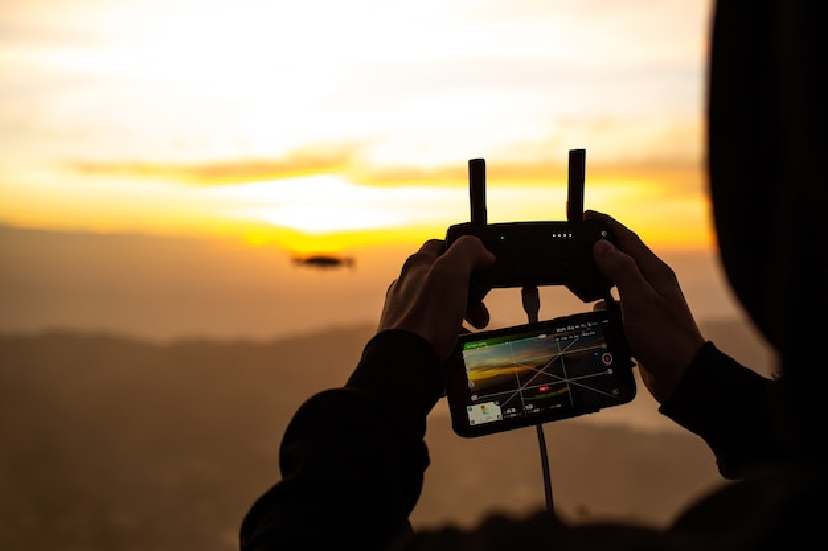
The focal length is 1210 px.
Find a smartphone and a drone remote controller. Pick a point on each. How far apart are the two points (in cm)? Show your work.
Smartphone: at (538, 373), depth ≈ 97.5 cm
Drone remote controller: at (537, 242), depth ≈ 99.5 cm
Gap across the image ≈ 10.6 cm
Depth gap = 99.5 - 97.5 = 2.0 cm
Total distance = sqrt(gap across the image^2 + depth gap^2) = sqrt(10.6^2 + 2.0^2) = 10.8 cm
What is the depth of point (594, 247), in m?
0.966
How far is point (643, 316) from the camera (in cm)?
91.9
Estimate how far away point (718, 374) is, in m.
0.880
